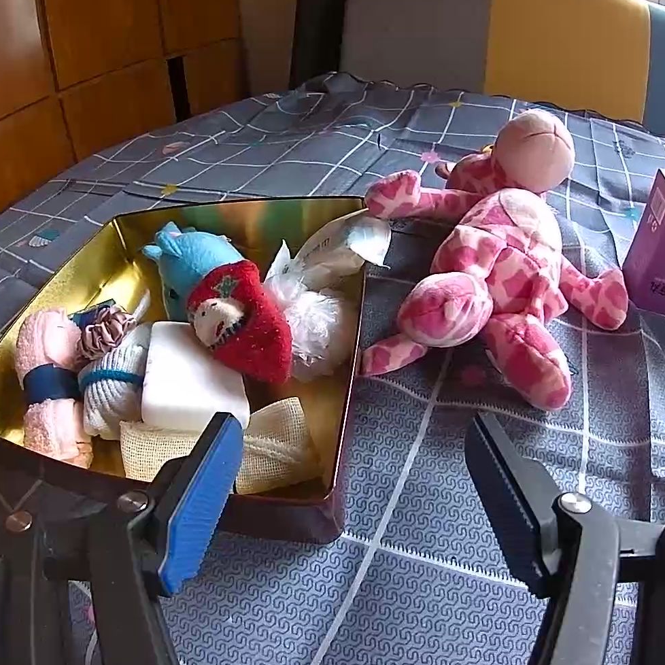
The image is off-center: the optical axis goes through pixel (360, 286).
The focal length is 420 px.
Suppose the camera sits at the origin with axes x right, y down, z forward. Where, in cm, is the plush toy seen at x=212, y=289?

(-8.8, -1.1, 25.2)

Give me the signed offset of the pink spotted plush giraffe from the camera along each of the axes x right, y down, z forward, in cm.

(9.4, -1.8, 24.9)

